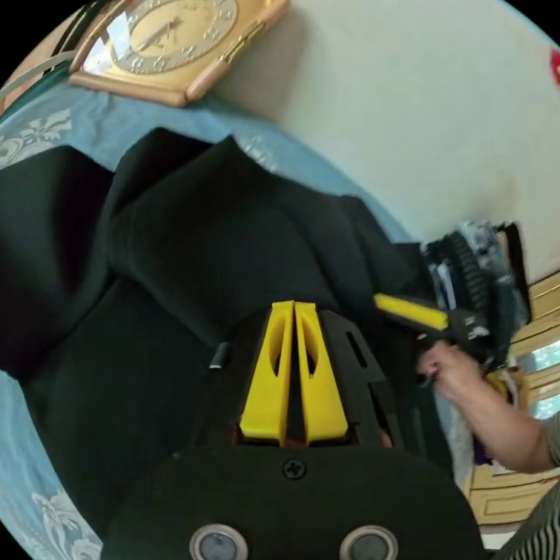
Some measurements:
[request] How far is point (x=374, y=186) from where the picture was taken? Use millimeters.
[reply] ~732 mm
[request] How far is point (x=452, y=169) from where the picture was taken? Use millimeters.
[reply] ~583 mm
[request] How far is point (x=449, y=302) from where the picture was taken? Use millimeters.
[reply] ~705 mm
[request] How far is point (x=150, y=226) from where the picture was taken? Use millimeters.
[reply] ~168 mm
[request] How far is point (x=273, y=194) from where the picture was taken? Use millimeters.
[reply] ~289 mm
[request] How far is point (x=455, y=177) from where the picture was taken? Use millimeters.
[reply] ~604 mm
